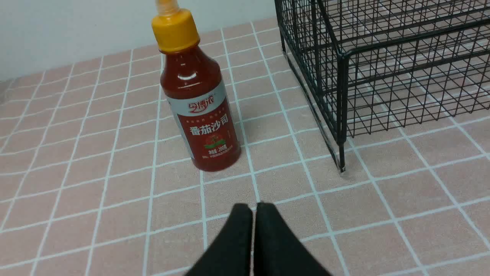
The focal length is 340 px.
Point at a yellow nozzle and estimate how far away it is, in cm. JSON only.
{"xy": [172, 24], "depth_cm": 23.9}
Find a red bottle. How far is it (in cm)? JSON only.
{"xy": [191, 79], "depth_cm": 26.3}
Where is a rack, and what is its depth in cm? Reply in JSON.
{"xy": [388, 58], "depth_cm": 41.6}
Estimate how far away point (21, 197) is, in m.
0.35
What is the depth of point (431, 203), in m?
0.27
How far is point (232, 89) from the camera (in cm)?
43.1
